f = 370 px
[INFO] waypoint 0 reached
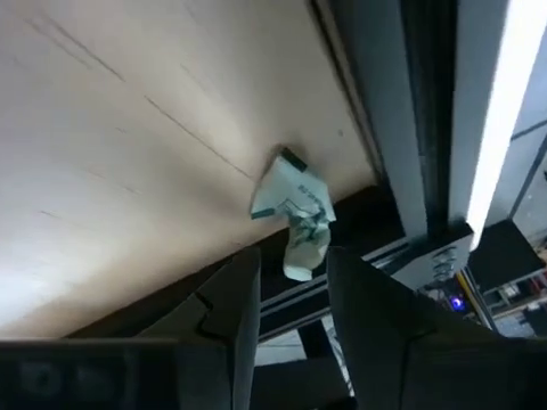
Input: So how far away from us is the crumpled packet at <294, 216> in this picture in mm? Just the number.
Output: 110
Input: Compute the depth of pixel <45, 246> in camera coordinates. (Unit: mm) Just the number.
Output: 92
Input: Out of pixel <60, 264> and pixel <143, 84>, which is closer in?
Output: pixel <143, 84>
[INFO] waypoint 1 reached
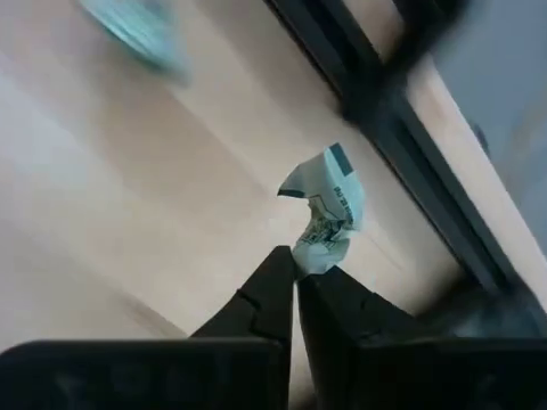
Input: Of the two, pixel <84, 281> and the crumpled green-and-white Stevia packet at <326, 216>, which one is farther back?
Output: pixel <84, 281>
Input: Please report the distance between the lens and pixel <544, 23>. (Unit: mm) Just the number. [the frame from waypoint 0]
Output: 83
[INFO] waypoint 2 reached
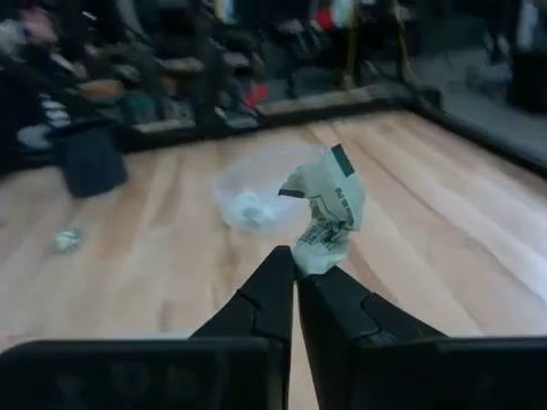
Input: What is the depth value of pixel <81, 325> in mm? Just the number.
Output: 287
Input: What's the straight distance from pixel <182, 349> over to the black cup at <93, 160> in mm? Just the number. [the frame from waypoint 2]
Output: 513
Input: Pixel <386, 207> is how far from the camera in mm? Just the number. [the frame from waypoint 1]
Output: 201
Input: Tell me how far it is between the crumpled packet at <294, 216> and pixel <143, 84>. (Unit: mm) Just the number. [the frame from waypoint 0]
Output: 61
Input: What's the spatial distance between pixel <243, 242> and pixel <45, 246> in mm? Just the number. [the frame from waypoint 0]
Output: 60
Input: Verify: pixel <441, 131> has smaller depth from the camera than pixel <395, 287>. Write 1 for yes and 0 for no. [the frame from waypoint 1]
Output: 1
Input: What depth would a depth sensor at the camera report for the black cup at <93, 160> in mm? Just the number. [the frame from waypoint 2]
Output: 486
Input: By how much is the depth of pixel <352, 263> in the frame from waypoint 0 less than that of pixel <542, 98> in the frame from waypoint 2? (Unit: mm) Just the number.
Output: 2698
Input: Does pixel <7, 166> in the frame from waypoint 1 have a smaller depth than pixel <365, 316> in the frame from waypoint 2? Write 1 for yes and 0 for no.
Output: 0
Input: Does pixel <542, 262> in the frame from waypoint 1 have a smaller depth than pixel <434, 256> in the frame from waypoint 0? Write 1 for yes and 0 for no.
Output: 0
